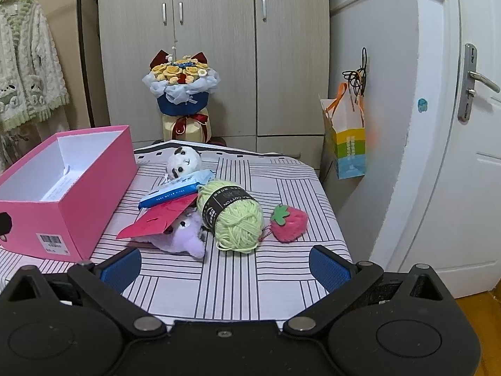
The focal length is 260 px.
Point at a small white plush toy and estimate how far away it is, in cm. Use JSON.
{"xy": [185, 160], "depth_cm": 47.5}
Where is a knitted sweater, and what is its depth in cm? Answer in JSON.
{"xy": [16, 84], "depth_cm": 79.8}
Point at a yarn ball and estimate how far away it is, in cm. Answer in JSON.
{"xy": [237, 230], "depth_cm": 32.4}
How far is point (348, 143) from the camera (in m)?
0.764
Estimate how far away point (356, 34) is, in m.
0.773
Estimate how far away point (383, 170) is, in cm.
68.8
